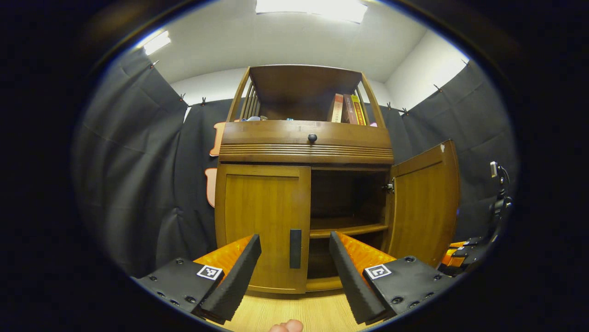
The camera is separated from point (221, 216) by 15.0in.
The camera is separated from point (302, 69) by 23.2in.
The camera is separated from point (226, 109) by 40.0in.
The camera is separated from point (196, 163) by 36.7in.
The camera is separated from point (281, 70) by 23.6in.
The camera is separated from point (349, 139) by 17.0in.
